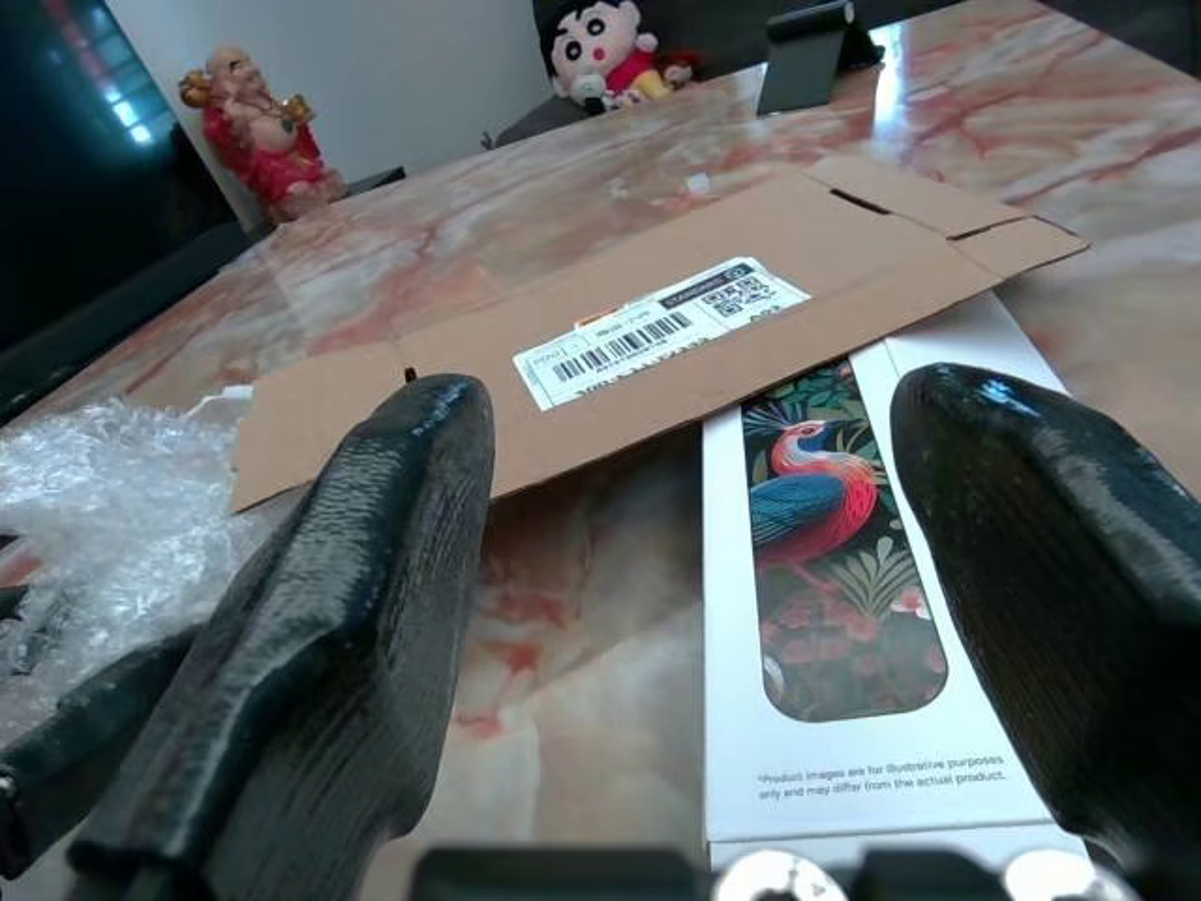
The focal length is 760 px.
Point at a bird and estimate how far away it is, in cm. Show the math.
Pixel: (819, 498)
Edges: (751, 503), (875, 503)
Size in pixels = 875 - 751 = 124 px
True size: about 3.2 cm
Depth = focal length * true size / size in pixels = 760 * 3.2 / 124 = 19.6 cm
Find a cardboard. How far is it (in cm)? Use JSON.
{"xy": [886, 244], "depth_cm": 26.2}
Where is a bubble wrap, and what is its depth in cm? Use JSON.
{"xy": [115, 488], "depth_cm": 23.7}
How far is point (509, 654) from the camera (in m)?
0.218
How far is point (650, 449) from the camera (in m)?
0.283
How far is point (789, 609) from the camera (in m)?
0.172
